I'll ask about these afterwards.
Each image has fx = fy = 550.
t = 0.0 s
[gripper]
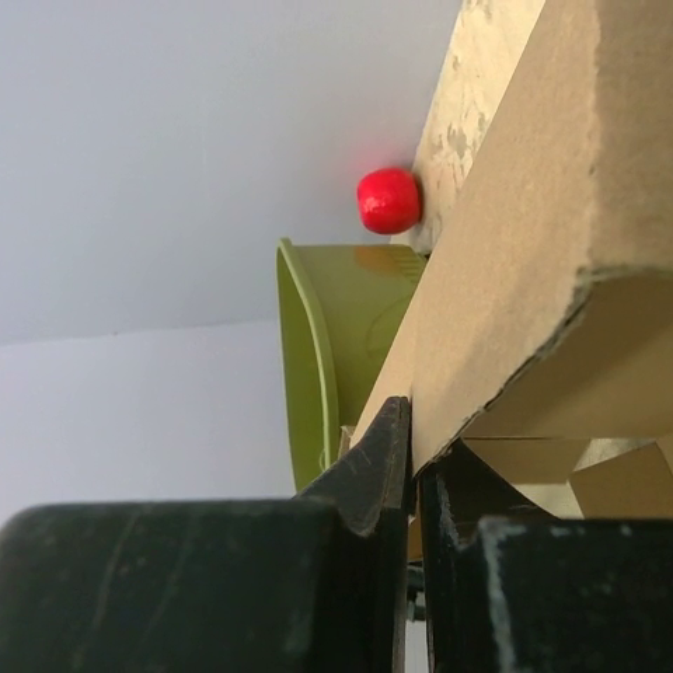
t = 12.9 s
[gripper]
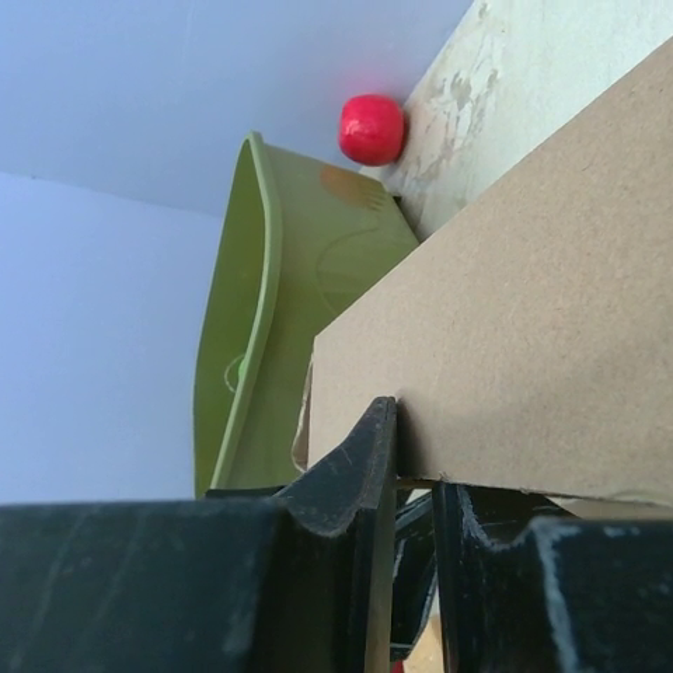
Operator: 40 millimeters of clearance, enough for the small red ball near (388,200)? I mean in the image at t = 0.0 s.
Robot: no
